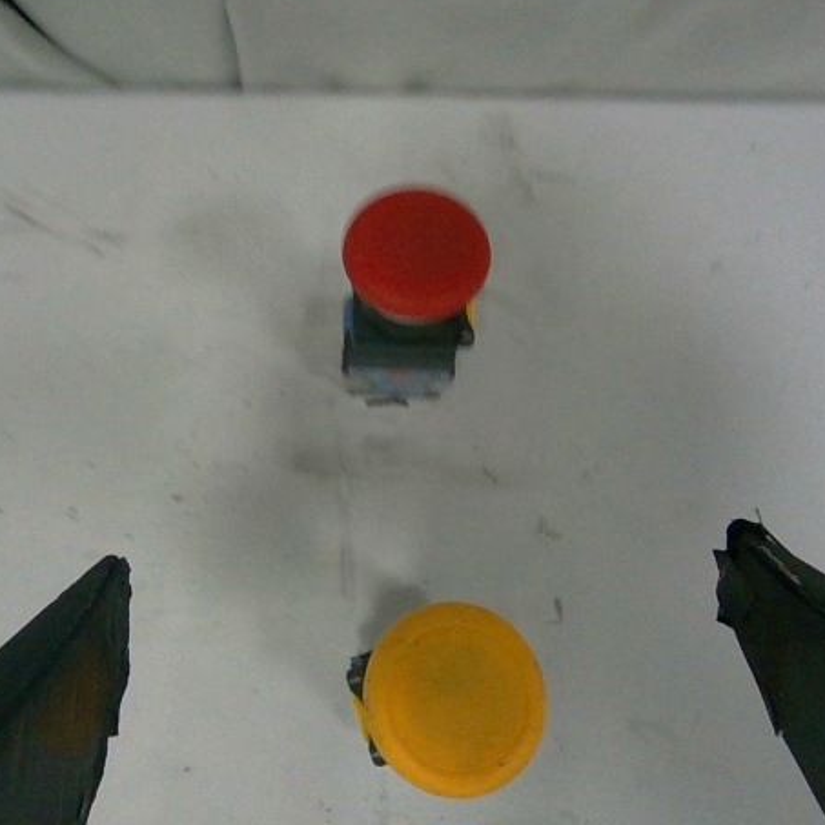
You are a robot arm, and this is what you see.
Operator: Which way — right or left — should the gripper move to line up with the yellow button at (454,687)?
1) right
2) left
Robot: 1)
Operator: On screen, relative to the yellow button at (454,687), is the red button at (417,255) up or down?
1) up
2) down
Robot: 1)
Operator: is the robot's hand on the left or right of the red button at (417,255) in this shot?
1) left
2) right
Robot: 1)
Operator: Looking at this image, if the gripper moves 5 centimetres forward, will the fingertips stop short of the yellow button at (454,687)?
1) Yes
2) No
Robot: 2)
